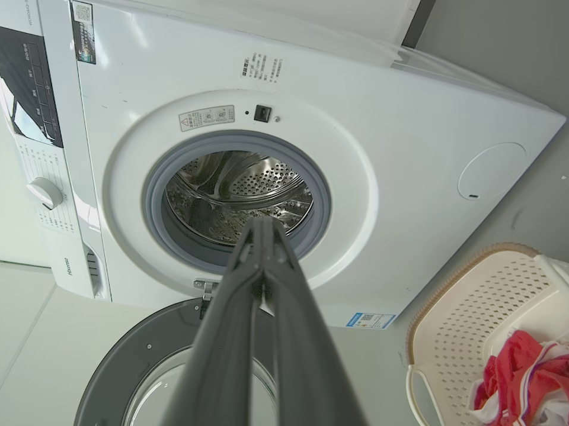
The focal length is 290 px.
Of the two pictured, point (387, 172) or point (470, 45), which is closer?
point (387, 172)

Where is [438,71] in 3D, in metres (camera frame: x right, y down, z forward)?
(0.231, -0.213, 0.454)

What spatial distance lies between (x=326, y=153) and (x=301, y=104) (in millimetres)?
95

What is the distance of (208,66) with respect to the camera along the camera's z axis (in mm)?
352

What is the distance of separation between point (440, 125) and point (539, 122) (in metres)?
0.159

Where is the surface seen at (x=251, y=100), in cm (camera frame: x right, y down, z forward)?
(-4.7, -15.6, 40.3)

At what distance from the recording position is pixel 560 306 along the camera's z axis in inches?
17.91

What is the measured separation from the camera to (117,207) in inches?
19.45

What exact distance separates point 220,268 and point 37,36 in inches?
18.37

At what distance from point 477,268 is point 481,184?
0.154 m

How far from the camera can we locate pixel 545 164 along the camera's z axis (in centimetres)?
51.4

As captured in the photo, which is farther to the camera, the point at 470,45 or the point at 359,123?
the point at 470,45

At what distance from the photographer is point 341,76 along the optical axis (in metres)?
0.378

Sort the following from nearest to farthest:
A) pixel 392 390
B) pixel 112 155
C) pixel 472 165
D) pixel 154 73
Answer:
pixel 154 73 → pixel 112 155 → pixel 472 165 → pixel 392 390

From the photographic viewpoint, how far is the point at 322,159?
477 millimetres

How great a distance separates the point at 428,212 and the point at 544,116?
21.5 cm

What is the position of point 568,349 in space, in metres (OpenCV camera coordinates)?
(0.357, 0.172, 0.380)

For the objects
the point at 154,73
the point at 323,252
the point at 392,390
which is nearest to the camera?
the point at 154,73

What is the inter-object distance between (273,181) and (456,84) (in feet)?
1.963

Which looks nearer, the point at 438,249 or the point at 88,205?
the point at 88,205

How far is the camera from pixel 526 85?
1.841 ft

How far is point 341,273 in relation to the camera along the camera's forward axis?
2.095 feet

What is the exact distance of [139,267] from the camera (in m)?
0.580
